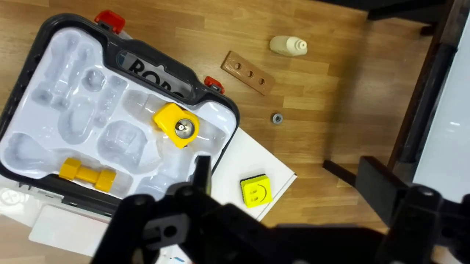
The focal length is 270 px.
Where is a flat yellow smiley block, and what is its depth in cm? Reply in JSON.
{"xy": [257, 191], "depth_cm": 48.5}
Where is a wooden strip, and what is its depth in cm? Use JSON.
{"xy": [253, 81], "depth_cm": 56.7}
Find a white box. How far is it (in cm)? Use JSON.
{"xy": [47, 134], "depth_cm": 35.1}
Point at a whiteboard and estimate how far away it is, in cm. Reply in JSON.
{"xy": [448, 146], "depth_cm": 44.9}
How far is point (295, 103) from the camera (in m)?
0.610
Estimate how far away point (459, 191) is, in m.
0.461
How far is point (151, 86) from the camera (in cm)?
39.3
